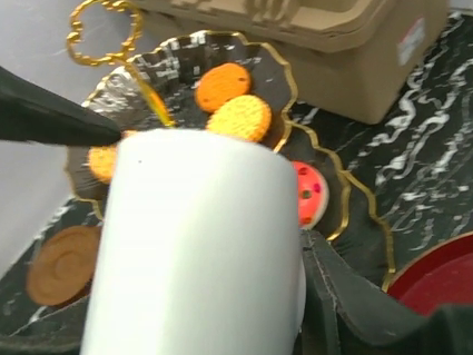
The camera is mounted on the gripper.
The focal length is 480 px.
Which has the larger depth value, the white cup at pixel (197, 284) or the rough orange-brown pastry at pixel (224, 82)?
The rough orange-brown pastry
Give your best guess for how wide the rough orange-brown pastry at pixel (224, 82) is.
4.4 cm
